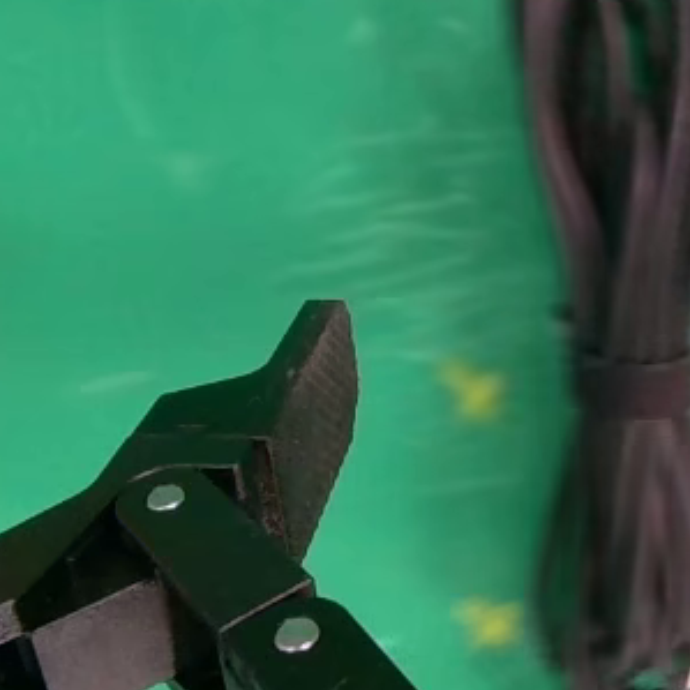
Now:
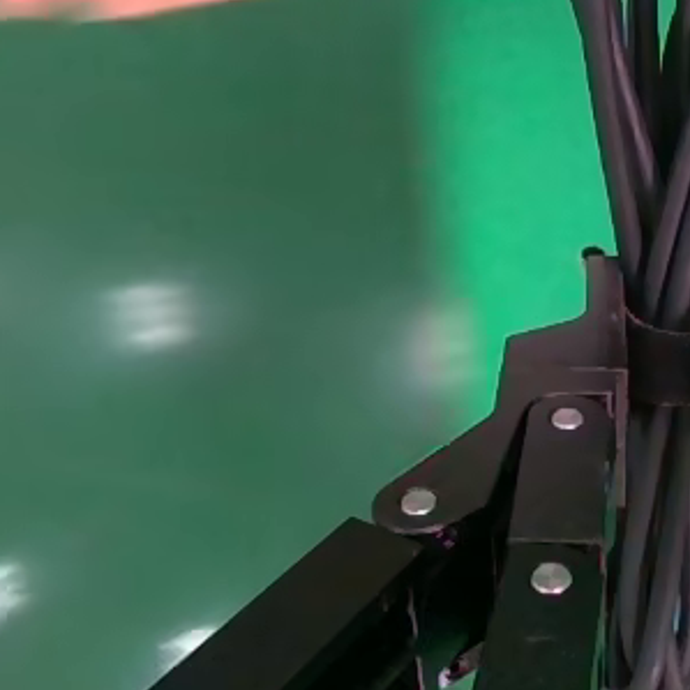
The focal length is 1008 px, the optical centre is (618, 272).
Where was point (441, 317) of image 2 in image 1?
out of view
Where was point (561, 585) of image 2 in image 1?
on the gripper
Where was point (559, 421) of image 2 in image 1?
on the gripper
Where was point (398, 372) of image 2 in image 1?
out of view
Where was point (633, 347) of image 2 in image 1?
on the gripper
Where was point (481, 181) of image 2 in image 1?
out of view
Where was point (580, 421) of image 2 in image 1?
on the gripper
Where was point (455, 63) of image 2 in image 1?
out of view
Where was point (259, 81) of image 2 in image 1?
out of view
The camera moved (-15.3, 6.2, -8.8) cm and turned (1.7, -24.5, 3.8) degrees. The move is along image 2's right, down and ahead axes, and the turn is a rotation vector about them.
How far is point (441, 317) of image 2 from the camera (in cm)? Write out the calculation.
Same point in image 1: out of view, so can't triangulate
Estimated depth ≈ 45.4 cm
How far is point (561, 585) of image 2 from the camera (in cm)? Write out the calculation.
Same point in image 1: it moves with the camera, so can't triangulate
Estimated depth ≈ 9.5 cm
